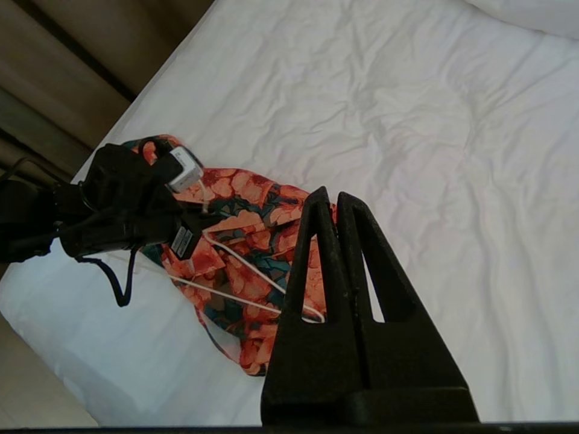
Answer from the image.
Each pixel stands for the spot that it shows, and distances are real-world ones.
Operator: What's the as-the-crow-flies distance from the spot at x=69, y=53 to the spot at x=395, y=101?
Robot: ~39.8in
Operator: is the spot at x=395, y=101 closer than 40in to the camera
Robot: yes
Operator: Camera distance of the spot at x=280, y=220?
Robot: It's roughly 26.3in from the lens.
